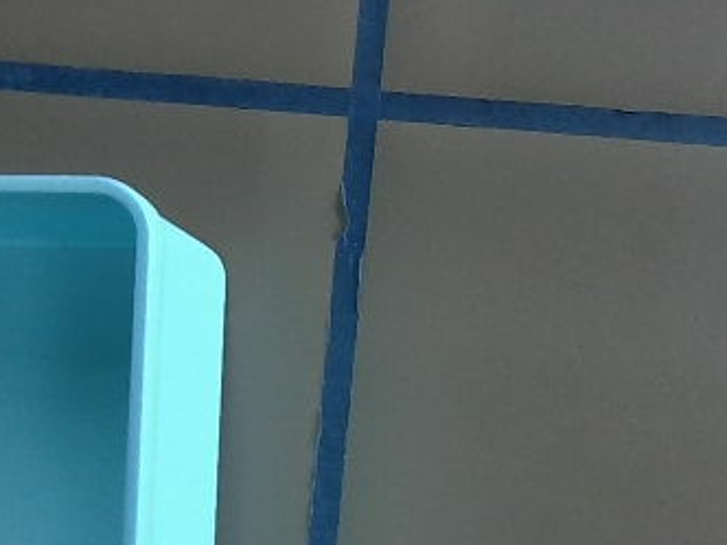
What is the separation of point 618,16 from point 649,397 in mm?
133

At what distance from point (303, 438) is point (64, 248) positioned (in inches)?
4.06

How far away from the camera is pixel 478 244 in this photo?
34.8cm

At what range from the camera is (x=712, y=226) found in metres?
0.338

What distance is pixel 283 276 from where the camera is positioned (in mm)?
356

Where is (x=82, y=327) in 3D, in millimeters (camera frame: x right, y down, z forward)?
(-95, 18, 358)

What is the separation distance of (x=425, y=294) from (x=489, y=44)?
0.296ft

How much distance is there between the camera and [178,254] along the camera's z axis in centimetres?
28.6

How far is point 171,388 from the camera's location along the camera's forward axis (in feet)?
0.926

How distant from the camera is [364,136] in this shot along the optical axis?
355 mm

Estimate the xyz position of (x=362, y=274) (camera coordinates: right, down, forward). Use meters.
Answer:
(0.000, 0.001, 0.353)

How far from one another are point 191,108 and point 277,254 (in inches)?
2.36

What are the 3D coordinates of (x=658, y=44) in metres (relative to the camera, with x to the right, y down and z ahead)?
(0.103, -0.080, 0.343)

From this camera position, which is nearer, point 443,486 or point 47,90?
point 443,486

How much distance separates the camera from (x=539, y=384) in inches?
13.53

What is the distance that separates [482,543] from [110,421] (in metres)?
0.133

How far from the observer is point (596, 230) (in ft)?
1.126

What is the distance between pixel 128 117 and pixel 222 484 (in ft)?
0.432

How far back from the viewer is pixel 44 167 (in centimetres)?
36.8

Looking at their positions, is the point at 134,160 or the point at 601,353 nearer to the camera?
the point at 601,353

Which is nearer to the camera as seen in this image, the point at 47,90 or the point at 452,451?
the point at 452,451
